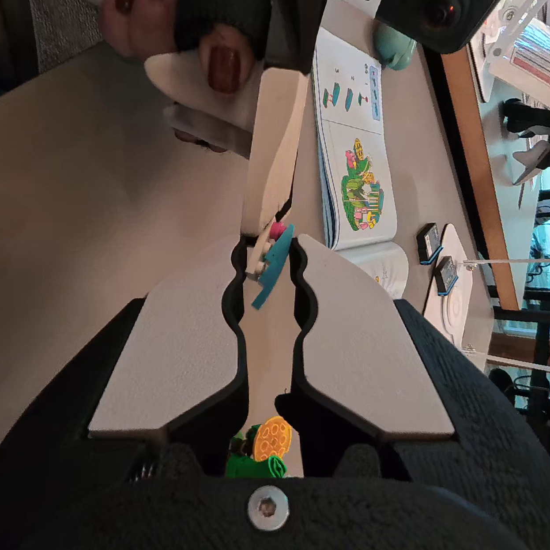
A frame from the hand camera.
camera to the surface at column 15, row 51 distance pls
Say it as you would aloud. twenty-seven centimetres
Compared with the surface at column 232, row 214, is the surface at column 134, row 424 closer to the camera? yes
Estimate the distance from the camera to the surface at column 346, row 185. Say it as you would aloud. thirty-two centimetres
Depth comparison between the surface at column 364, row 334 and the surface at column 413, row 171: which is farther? the surface at column 413, row 171
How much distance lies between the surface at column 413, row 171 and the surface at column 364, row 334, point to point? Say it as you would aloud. forty-three centimetres
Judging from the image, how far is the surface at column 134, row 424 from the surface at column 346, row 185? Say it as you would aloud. thirty centimetres
